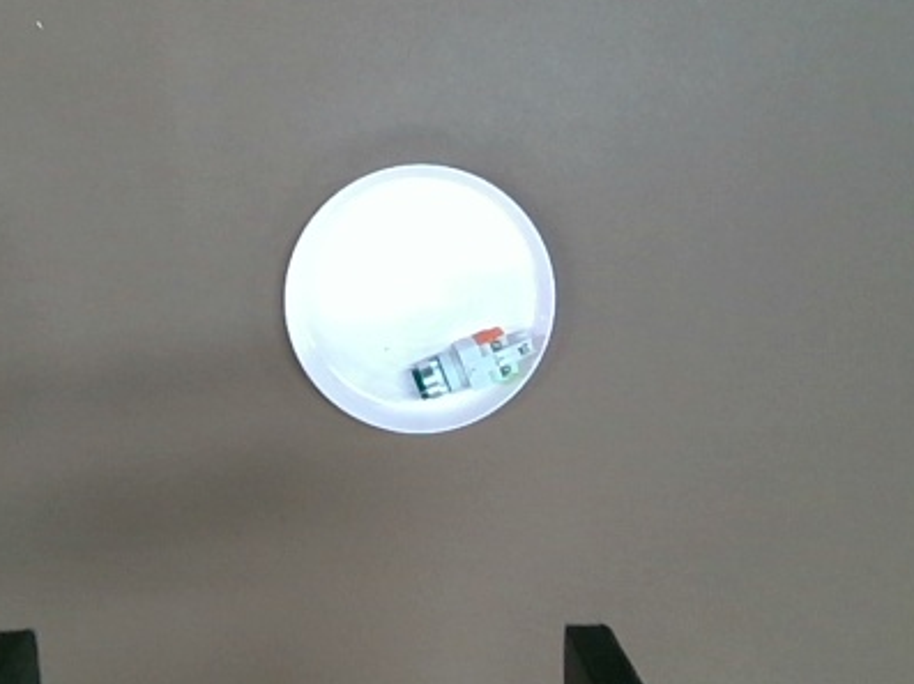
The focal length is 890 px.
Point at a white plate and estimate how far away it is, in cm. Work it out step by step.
Position in the image: (394, 282)
Edge pixels: (419, 164), (419, 434)
Size in pixels = 434 − 164 = 270 px
True size ≈ 18.5 cm
Depth = focal length × true size / size in pixels = 890 × 18.5 / 270 = 61.0 cm
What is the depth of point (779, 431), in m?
0.635
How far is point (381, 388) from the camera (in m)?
0.632
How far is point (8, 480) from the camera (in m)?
0.647
